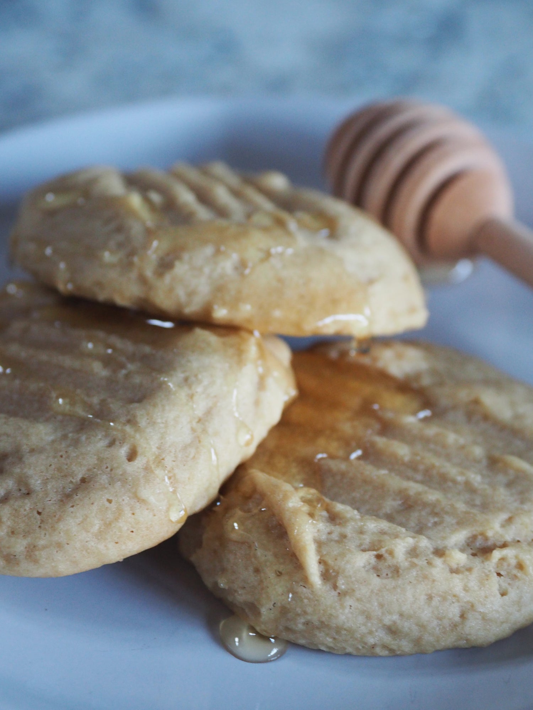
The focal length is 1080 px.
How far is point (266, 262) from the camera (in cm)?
15.9
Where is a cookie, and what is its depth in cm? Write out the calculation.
Position in the image: (219, 250)
Endpoints: (20, 219), (418, 284)
Span in the image = sqrt((418 - 20)**2 + (284 - 219)**2) = 403 px
Physical span ~ 6.1 cm
Distance from the camera = focal length * physical span / span in the image = 1080 * 6.1 / 403 = 16.3 cm
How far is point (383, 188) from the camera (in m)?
0.216
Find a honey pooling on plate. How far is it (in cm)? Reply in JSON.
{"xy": [249, 642], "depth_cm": 14.6}
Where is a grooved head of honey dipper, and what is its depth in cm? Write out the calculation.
Position in the image: (420, 175)
Endpoints: (337, 128), (506, 216)
Span in the image = sqrt((506 - 337)**2 + (216 - 128)**2) = 191 px
Physical span ~ 3.8 cm
Distance from the camera = focal length * physical span / span in the image = 1080 * 3.8 / 191 = 21.5 cm
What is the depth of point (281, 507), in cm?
14.8
